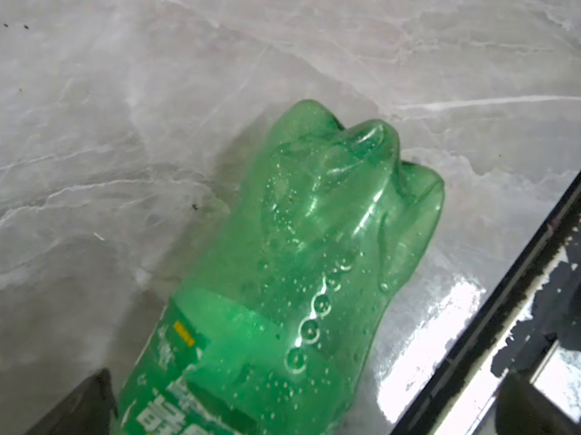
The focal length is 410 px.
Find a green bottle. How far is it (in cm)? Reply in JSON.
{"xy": [241, 383], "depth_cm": 10.0}
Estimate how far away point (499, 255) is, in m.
0.172
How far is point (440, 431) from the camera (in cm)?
15.3
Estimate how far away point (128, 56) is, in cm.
18.5
